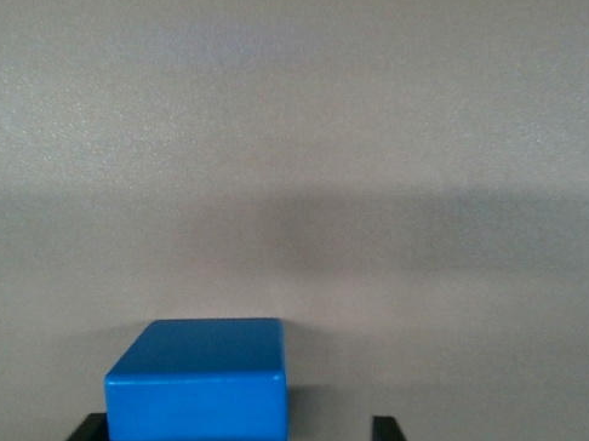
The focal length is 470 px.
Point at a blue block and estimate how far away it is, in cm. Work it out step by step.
Location: (195, 394)
Endpoints: (109, 429), (286, 425)
Size in the image = √((286 − 109)² + (429 − 425)²) = 177 px
Real size ≈ 4.7 cm
Distance from the camera = focal length × real size ÷ size in the image = 470 × 4.7 ÷ 177 = 12.5 cm
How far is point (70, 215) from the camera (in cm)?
16.2
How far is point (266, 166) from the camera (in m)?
0.160
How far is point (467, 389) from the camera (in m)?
0.176
